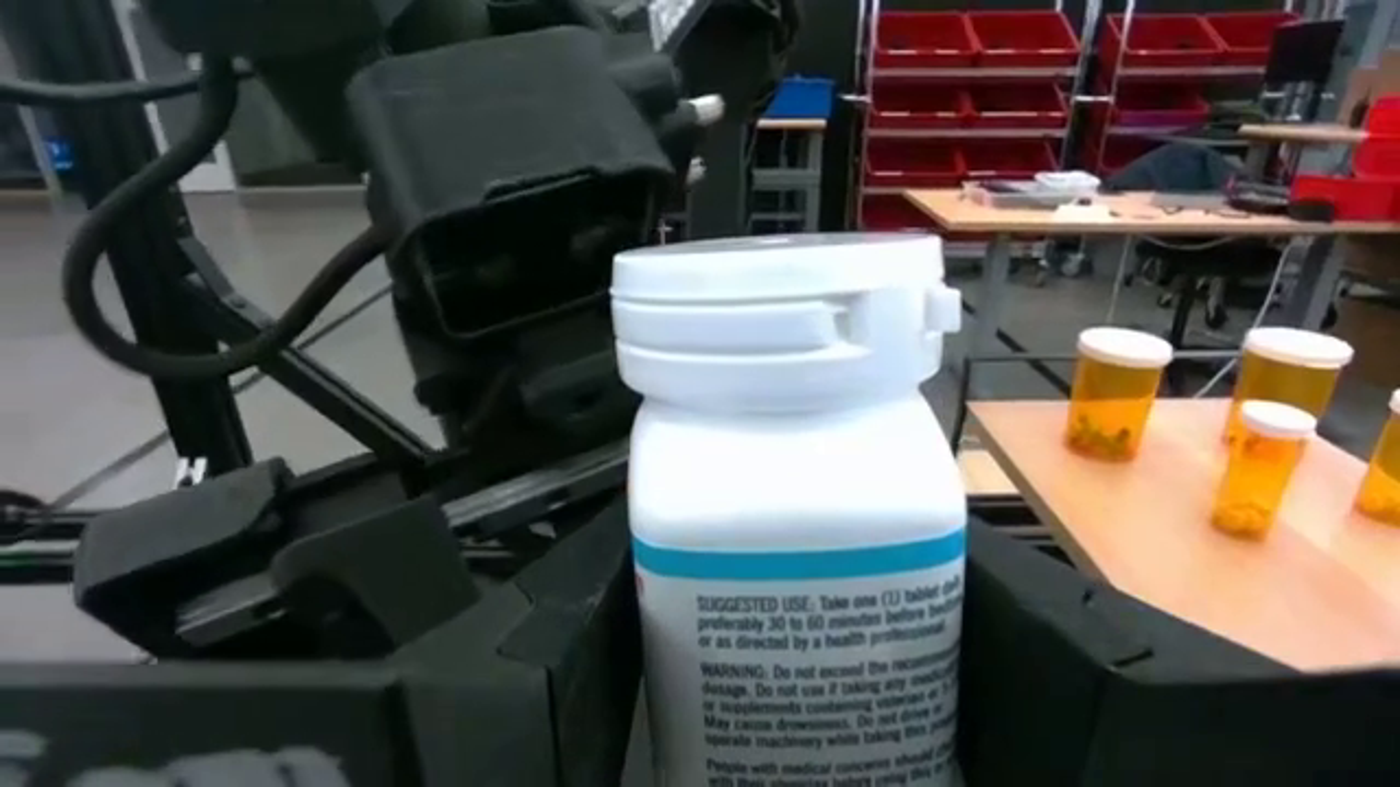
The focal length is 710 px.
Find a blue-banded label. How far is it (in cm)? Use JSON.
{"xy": [797, 545], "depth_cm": 7.2}
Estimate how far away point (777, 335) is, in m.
0.07
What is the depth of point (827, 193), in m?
4.28
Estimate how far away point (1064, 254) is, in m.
4.19
